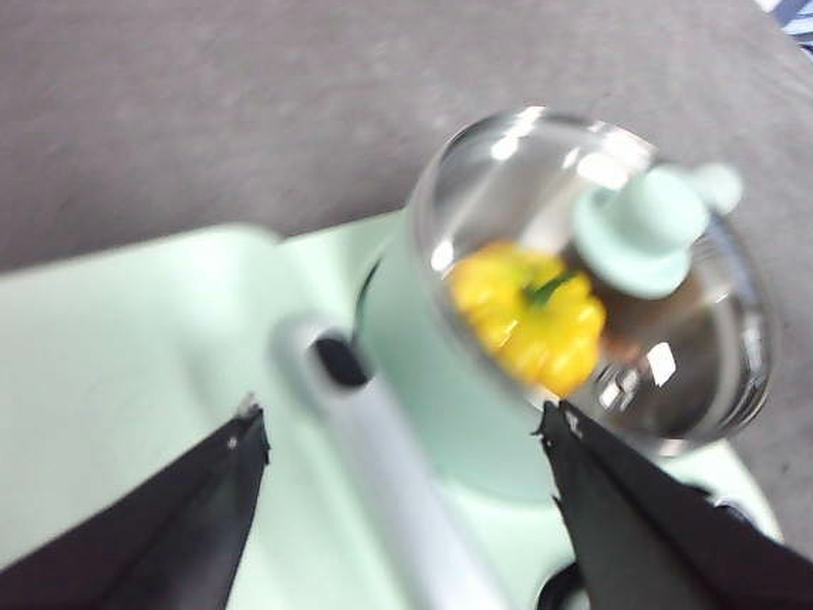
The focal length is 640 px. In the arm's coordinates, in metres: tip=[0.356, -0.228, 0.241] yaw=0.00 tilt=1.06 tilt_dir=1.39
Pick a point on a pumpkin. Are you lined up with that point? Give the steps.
Pumpkin: at (529, 316)
Spot straight below the gripper: (300, 579)
Gap right in the picture ≈ 0.084 m
Gap up in the picture ≈ 0.104 m
Picture right, in the arm's axes = (cos(yaw), sin(yaw)) = (cos(0.00), sin(0.00)) = (1.000, 0.000)
Picture up, in the arm's axes = (-sin(yaw), cos(yaw)) = (0.000, 1.000)
Move = gap right × picture right + gap up × picture up = 0.084 × (1.000, 0.000) + 0.104 × (0.000, 1.000) = (0.084, 0.104) m
New position = tip + move = (0.356, -0.228) + (0.084, 0.104) = (0.440, -0.124) m
Distance to move = √(0.084² + 0.104²) = 0.134 m
Lined up (within 0.02 m)? 0.134 ≥ 0.02, so no
